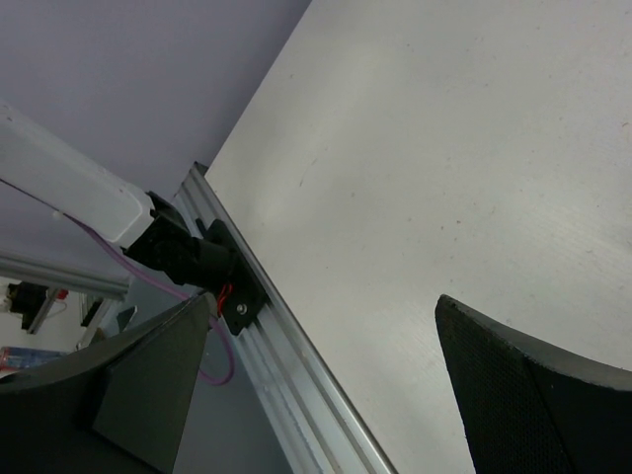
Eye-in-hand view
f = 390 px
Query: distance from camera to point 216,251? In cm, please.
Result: Roughly 51 cm
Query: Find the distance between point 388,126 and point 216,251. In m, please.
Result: Roughly 0.27 m
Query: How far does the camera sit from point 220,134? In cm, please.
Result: Roughly 74 cm
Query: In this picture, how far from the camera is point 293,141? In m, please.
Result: Roughly 0.55 m
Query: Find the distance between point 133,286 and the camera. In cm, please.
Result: Roughly 78 cm
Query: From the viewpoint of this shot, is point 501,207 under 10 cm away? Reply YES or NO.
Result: NO
